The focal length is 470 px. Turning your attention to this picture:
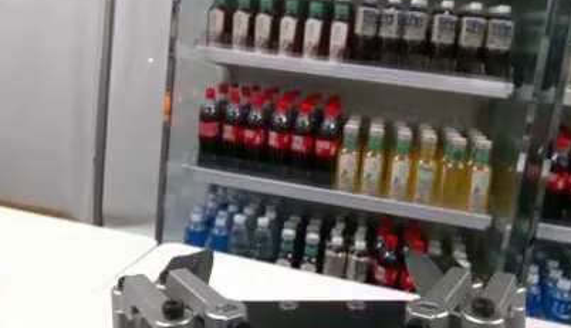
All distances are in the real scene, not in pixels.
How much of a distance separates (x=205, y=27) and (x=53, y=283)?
106.7 centimetres

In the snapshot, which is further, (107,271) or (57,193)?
(57,193)

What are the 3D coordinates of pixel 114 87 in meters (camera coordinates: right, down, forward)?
(-0.775, -0.347, 2.101)

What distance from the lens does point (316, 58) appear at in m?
1.341

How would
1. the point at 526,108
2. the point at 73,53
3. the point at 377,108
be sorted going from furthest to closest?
the point at 73,53 > the point at 377,108 > the point at 526,108

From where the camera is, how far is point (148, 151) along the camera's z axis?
83.93 inches

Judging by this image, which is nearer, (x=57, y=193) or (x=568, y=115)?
(x=568, y=115)

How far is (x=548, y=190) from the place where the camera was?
50.06 inches

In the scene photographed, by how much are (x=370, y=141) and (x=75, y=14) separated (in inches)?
58.81

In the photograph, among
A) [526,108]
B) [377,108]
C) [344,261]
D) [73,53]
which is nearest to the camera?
[526,108]

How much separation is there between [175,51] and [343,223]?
29.37 inches

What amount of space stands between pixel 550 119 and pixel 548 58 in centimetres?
14.8

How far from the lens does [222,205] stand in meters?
1.591

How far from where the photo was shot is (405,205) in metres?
1.302

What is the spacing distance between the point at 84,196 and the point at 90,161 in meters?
0.180

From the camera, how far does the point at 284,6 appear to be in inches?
53.62

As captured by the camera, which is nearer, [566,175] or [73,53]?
[566,175]

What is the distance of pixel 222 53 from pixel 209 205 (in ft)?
1.657

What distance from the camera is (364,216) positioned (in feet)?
5.184

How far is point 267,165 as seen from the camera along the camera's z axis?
4.633ft

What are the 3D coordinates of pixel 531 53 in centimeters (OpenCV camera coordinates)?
(61.4, -27.6, 115.3)

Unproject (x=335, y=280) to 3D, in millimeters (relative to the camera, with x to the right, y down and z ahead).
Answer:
(67, 153, 627)

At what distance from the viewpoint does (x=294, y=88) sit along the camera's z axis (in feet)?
5.347
